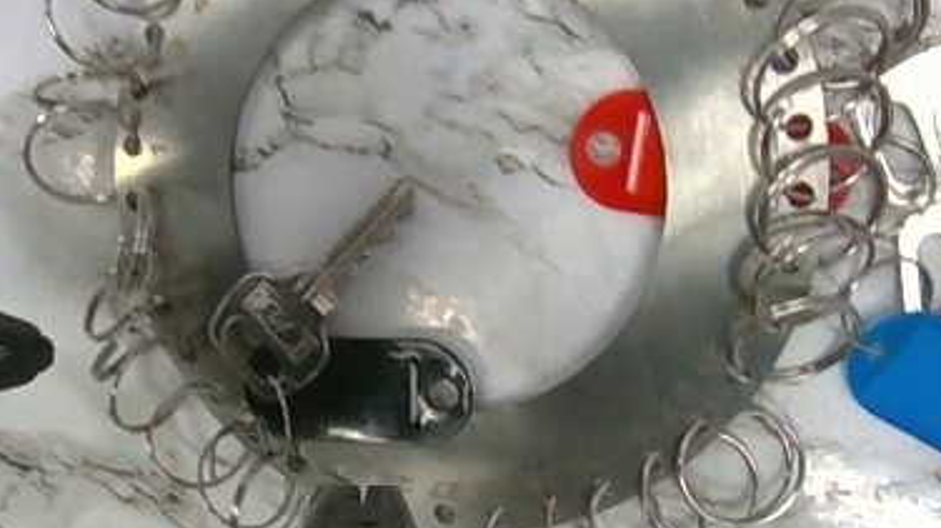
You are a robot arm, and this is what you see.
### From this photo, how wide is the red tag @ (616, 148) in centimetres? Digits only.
1.7

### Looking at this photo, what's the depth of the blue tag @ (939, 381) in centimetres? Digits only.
17.2

